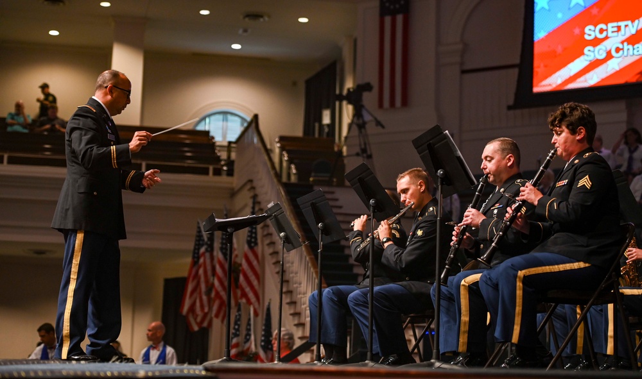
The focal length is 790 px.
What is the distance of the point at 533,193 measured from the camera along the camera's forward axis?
12.2 feet

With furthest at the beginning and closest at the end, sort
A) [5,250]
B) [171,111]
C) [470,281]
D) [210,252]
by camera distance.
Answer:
1. [171,111]
2. [5,250]
3. [210,252]
4. [470,281]

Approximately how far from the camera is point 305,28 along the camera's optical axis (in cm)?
1656

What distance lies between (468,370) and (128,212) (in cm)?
1131

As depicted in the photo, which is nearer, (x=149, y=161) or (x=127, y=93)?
(x=127, y=93)

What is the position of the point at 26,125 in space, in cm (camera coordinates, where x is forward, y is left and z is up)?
(1540, 575, 125)

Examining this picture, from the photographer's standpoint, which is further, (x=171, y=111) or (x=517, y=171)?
(x=171, y=111)

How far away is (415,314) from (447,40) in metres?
9.84

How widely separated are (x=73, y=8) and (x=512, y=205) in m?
13.8

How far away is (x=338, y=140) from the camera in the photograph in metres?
17.2

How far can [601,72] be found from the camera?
458 inches

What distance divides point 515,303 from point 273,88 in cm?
1605

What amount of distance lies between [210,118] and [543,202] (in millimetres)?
15773

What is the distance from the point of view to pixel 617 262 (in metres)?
3.68

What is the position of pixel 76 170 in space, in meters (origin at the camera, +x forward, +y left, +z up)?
(4.32, 1.34, 0.11)

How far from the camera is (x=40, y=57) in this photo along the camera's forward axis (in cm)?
1852

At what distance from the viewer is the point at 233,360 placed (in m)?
4.87

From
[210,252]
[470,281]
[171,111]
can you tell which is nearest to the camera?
[470,281]

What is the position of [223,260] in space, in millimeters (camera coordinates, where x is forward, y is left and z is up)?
(11516, 1421, -1041)

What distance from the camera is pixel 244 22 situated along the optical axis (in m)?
16.3

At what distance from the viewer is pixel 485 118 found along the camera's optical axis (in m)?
13.4

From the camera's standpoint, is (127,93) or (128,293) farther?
(128,293)

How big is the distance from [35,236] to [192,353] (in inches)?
212
